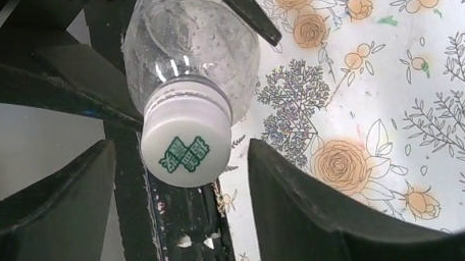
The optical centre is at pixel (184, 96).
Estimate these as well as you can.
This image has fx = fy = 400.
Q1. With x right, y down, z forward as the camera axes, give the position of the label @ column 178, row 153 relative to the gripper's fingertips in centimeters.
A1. (-0.1, -0.1, -2.1)

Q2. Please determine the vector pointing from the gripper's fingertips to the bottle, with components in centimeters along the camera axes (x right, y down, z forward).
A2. (0.3, -3.6, 0.2)

